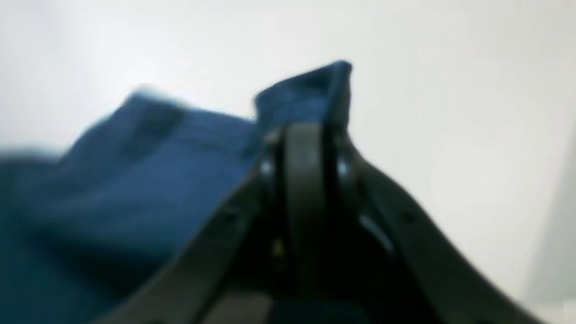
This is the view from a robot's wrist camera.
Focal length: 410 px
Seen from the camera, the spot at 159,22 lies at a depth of 263mm.
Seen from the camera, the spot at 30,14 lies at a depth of 254mm.
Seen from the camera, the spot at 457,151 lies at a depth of 259mm.
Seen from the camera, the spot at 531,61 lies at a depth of 294mm.
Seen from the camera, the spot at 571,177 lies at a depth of 264mm.
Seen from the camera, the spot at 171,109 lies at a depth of 237mm.
